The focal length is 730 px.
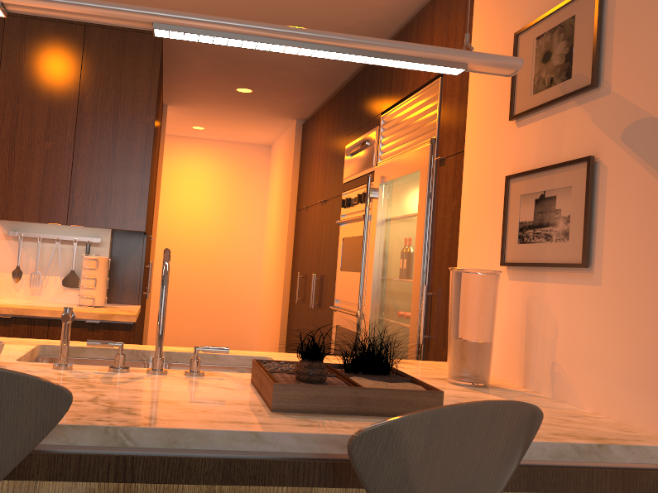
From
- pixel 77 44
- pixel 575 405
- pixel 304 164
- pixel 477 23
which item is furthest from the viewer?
pixel 304 164

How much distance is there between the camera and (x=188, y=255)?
26.4ft

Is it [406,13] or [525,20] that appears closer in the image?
[525,20]

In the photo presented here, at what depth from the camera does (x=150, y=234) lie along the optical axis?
5.61 metres

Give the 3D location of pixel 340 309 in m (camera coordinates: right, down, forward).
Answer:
(0.07, 0.39, 4.58)

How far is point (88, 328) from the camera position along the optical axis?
151 inches

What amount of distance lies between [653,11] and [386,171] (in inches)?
85.5

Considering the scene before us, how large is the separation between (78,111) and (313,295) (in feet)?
7.15

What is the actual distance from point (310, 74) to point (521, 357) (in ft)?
10.8

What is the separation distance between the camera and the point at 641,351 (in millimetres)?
1753

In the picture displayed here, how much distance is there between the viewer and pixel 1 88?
4.07 m

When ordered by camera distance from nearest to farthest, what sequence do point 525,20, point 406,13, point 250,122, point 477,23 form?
point 525,20, point 477,23, point 406,13, point 250,122

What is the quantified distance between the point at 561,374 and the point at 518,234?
1.58 ft

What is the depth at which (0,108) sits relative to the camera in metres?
4.07

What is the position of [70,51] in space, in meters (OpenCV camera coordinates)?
(-1.49, -1.13, 4.15)

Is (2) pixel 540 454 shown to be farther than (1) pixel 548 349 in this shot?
No

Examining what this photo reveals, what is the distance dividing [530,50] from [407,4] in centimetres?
147

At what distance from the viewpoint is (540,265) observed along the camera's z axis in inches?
86.5

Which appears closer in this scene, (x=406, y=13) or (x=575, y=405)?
(x=575, y=405)

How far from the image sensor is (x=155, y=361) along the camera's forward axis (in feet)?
6.42

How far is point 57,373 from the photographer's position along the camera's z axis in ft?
6.01

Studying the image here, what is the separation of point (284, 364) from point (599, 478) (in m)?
0.78

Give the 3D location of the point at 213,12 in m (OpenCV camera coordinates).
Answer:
(-0.64, -1.28, 3.98)
